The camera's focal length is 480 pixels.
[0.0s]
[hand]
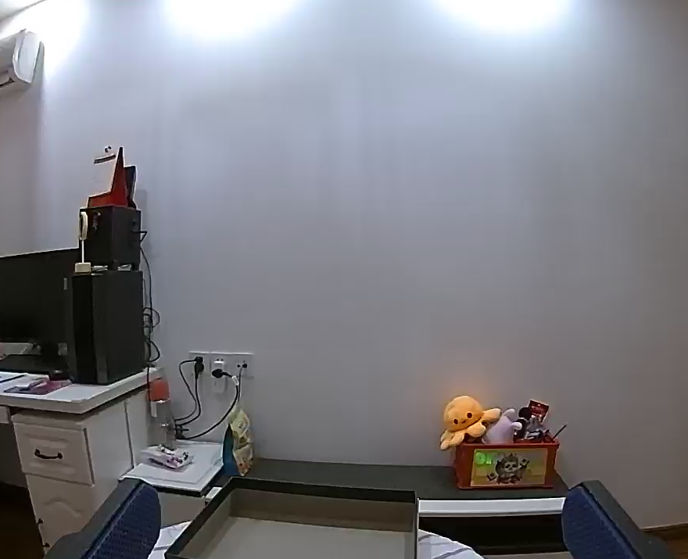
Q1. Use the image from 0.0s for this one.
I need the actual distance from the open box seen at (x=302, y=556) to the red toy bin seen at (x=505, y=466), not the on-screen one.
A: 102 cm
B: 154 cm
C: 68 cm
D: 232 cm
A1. A

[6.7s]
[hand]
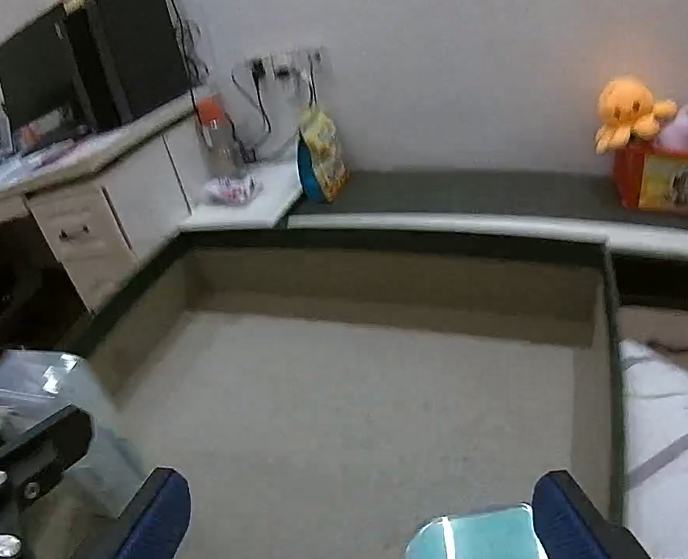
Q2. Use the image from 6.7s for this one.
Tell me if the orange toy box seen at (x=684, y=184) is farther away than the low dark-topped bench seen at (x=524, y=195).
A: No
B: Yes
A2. A

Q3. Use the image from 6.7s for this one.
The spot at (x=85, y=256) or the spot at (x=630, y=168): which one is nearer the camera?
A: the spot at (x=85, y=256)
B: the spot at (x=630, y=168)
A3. B

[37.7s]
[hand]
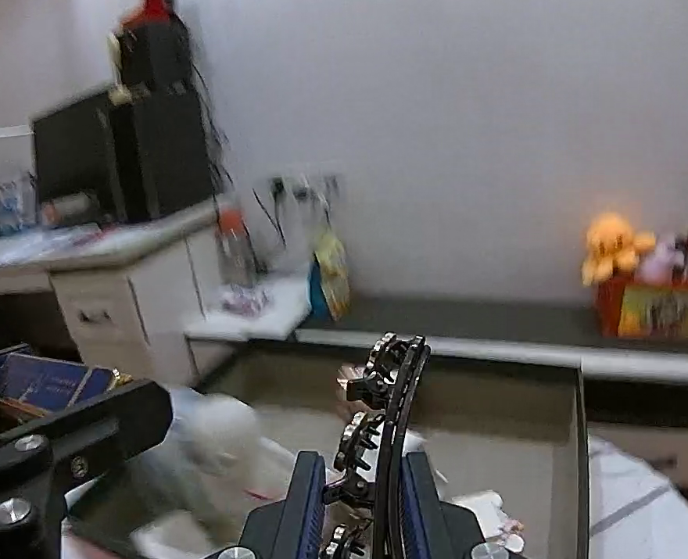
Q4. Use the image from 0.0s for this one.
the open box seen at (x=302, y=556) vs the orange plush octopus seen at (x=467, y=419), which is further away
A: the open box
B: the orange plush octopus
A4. B

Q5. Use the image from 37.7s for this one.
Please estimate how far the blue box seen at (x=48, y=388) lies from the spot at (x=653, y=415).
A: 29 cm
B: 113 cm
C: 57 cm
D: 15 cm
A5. B

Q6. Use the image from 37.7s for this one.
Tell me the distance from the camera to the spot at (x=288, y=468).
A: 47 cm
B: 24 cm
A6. B

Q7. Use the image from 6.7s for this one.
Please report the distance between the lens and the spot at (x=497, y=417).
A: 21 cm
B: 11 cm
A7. A

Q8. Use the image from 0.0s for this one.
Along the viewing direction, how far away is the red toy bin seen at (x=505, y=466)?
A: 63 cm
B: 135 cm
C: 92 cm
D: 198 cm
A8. B

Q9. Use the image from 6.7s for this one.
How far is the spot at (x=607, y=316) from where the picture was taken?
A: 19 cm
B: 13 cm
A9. A

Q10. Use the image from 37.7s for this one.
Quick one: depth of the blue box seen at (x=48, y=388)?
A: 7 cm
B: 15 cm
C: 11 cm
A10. B

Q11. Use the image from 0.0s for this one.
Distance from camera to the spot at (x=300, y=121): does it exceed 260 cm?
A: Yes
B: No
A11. B

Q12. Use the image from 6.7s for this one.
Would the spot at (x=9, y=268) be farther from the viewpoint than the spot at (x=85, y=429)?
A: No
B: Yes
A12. B

